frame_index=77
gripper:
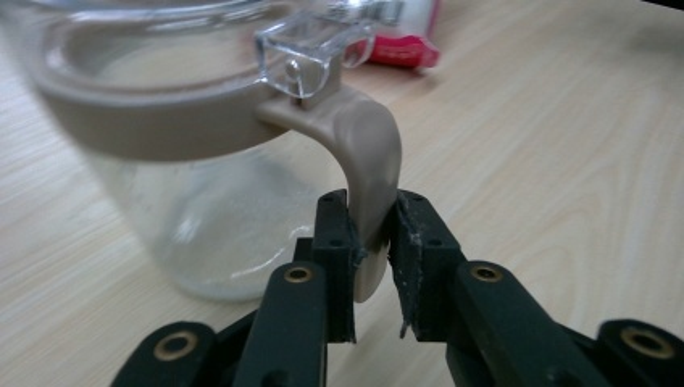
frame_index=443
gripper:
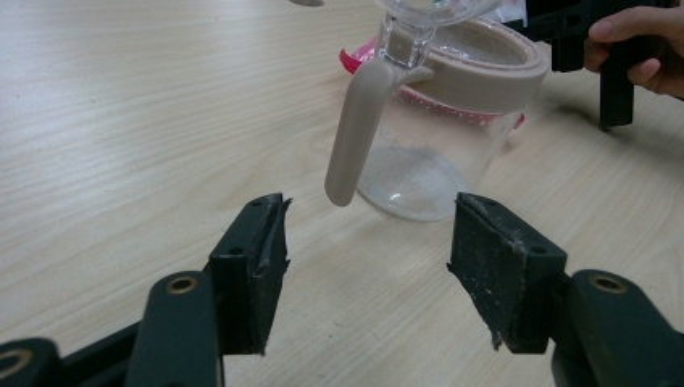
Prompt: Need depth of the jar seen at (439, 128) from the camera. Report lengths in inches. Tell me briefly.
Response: 6.2 in.

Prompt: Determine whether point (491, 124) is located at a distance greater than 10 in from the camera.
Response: Nope.

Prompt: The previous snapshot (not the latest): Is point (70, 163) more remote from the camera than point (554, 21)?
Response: Nope.

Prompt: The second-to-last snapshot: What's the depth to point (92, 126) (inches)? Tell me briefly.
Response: About 3.5 in.

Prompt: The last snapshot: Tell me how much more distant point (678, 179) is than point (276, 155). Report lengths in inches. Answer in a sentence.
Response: Point (678, 179) is farther by 2.5 in.

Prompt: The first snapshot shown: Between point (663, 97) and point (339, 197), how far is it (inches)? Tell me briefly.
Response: Just about 11.4 in.

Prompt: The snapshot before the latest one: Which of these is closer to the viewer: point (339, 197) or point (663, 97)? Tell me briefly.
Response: point (339, 197)

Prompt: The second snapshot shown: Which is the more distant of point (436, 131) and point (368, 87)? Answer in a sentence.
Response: The farther one is point (436, 131).

